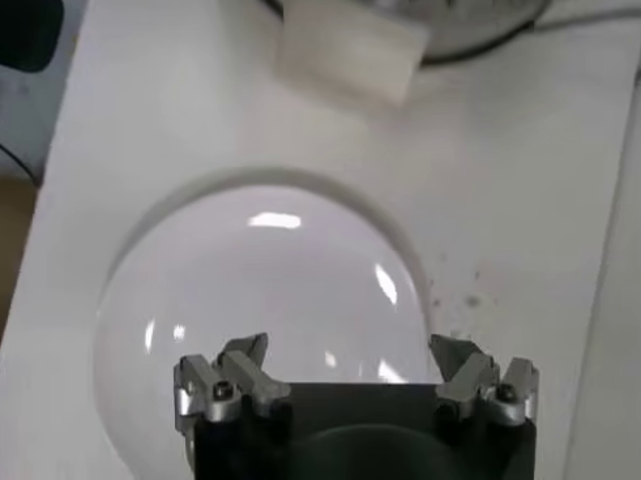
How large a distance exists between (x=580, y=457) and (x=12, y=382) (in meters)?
0.579

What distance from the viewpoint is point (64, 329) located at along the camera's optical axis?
40.0 cm

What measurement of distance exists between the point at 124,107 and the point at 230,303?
0.211m

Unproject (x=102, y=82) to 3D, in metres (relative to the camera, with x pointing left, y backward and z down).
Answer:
(0.205, -0.411, -0.148)

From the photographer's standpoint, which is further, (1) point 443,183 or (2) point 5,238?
(2) point 5,238

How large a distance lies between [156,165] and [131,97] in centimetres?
6.8

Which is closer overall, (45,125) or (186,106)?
(186,106)

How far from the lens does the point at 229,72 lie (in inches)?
16.89

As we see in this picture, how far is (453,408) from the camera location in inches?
5.77

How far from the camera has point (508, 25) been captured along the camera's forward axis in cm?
30.8

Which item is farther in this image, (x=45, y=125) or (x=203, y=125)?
(x=45, y=125)

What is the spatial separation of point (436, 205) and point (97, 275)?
1.122 feet

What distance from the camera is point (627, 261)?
46.4 centimetres

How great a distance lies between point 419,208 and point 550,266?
16.3 cm

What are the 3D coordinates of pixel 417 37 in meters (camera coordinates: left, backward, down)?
(-0.056, -0.248, -0.117)

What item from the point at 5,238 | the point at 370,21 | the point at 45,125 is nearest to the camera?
the point at 370,21

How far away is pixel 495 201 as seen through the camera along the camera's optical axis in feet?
1.523

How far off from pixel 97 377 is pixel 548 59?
563mm

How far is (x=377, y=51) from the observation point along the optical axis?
9.75 inches

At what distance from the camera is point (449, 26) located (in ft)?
1.008

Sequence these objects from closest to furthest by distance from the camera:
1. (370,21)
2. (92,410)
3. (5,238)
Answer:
1. (370,21)
2. (92,410)
3. (5,238)

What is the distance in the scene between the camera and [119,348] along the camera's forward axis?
391 millimetres

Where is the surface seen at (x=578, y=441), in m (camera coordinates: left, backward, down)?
(-0.286, -0.466, 0.223)
